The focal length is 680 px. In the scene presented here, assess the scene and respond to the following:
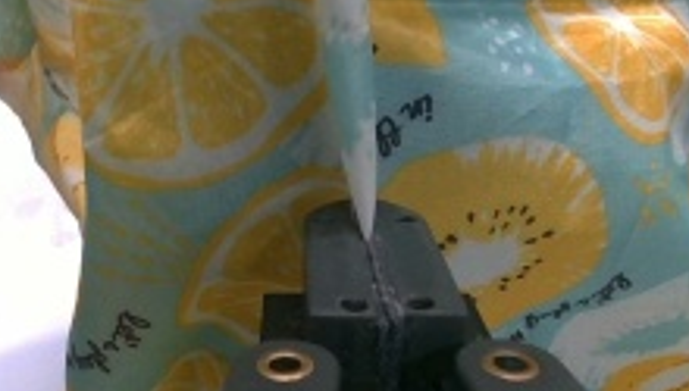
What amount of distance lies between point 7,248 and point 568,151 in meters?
0.27

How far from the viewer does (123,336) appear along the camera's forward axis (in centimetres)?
11.6

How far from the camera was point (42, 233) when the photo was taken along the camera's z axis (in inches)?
12.64

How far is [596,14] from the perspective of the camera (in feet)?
0.49

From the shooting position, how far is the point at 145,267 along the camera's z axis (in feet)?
0.36

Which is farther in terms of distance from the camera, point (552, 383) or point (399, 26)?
point (399, 26)

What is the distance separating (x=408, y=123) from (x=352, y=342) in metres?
0.05

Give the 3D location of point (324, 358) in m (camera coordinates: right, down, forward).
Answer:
(-0.002, 0.017, 0.071)

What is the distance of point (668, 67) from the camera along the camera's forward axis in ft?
0.50

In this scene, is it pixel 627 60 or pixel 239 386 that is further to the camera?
pixel 627 60

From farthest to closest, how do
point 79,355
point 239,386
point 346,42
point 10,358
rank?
point 10,358
point 79,355
point 346,42
point 239,386

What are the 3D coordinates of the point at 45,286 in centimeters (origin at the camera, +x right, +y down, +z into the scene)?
(-13.7, 4.1, 29.8)

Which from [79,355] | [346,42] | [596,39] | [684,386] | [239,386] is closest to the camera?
[239,386]

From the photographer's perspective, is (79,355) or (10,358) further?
(10,358)

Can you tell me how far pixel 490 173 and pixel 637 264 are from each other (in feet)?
0.14

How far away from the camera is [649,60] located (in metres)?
0.15

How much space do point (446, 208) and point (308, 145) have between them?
3.5 centimetres

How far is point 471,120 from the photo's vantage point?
12.3 cm

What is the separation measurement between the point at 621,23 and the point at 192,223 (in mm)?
102

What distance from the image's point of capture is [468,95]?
0.414 feet

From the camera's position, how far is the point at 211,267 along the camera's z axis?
0.369 ft

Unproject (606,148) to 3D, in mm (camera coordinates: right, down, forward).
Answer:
(53, -9, 143)
